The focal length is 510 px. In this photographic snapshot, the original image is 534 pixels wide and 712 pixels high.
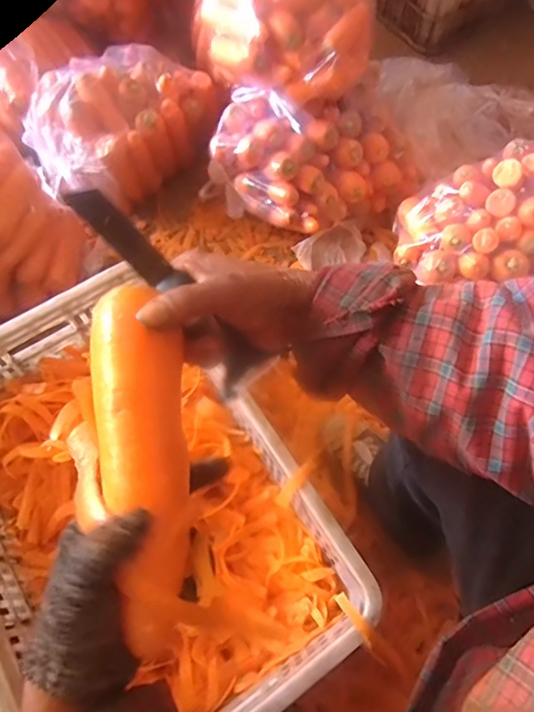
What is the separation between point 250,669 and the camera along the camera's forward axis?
58.9 centimetres

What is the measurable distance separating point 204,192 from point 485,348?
760mm

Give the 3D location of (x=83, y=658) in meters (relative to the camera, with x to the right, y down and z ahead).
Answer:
(-0.090, 0.149, 0.248)

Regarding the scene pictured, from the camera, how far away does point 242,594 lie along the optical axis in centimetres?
60.3

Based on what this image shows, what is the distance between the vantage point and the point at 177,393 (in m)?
0.30

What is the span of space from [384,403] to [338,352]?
50 mm

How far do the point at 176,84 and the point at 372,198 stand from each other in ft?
1.30

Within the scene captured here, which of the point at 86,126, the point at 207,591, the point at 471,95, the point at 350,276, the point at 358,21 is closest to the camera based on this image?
the point at 207,591

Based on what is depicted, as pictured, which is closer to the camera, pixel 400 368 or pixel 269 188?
pixel 400 368

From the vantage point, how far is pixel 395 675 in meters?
0.64

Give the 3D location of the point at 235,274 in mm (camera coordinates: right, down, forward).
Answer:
(-19, -50, 311)

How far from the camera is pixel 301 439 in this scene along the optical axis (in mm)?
819

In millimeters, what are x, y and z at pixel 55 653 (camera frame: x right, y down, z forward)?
(-103, 145, 246)

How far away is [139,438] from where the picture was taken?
280 millimetres

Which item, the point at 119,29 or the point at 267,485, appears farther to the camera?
the point at 119,29

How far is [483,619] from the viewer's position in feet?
1.22

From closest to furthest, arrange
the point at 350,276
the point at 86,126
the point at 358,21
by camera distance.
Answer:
the point at 350,276 → the point at 358,21 → the point at 86,126

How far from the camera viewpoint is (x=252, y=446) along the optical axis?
2.097ft

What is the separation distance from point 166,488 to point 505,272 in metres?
0.67

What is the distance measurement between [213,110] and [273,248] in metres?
0.28

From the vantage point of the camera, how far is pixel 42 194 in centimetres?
77.2

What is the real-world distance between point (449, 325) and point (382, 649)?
528 mm

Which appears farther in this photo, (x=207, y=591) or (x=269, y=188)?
(x=269, y=188)
